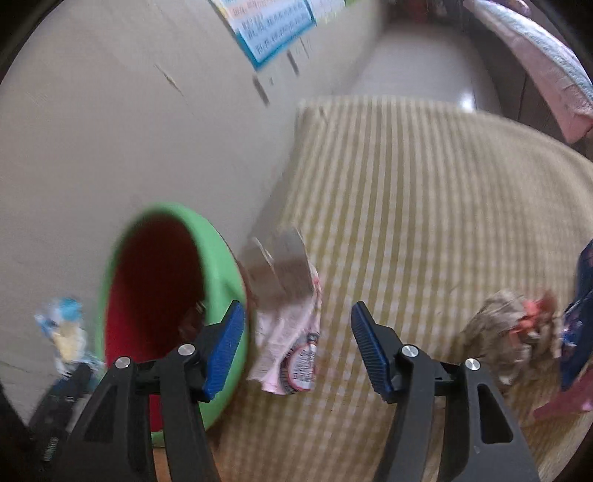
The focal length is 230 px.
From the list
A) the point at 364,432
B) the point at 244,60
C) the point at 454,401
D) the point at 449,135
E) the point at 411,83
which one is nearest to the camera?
the point at 454,401

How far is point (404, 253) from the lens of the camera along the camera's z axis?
14.1cm

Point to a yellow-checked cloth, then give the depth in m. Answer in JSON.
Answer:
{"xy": [426, 185], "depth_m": 0.149}

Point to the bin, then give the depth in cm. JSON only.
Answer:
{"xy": [222, 267], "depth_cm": 15.9}

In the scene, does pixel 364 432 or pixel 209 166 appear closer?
pixel 364 432

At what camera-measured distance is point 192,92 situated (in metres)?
0.320

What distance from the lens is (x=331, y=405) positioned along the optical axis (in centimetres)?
12.4

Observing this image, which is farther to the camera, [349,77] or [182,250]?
[349,77]

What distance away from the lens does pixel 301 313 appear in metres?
0.136

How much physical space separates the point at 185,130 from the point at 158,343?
0.375m

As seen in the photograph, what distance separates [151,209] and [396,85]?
1.099 m

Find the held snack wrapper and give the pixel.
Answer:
[63,330]

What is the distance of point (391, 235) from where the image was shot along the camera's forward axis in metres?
0.148

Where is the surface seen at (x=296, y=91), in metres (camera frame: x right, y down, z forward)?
(-0.001, -0.481, 0.567)

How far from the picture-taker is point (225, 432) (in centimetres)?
13.5

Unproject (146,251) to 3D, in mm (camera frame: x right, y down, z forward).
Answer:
(-194, 2, 250)

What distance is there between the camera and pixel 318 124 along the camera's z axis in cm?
20.2

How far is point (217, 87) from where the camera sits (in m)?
0.359

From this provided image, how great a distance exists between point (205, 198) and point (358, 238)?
39.5 centimetres

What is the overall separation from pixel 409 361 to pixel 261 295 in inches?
4.04

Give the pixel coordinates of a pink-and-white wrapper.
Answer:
[293,334]
